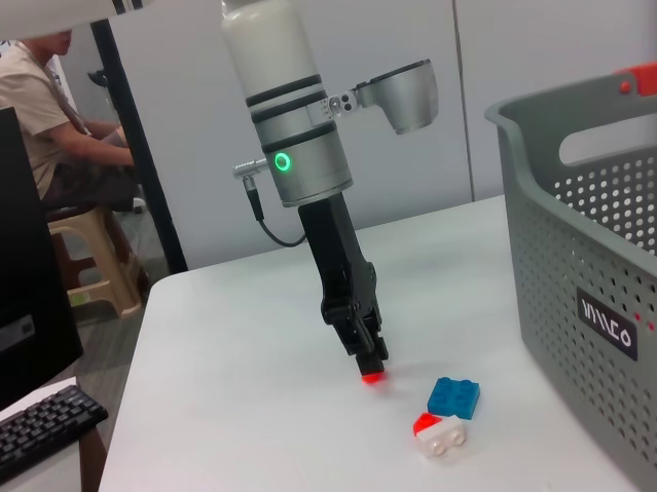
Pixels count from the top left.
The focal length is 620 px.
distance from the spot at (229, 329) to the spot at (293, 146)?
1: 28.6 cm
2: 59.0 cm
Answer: 1
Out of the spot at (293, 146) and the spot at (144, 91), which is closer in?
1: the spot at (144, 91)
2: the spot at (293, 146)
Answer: 2
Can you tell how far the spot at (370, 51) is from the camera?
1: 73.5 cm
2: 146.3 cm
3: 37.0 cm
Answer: 1
